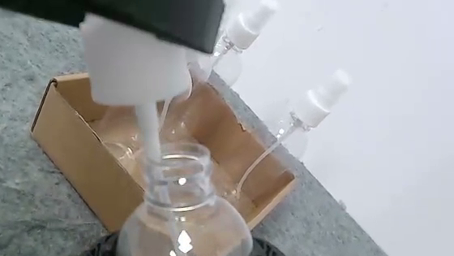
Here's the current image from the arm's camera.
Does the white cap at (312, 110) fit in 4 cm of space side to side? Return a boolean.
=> true
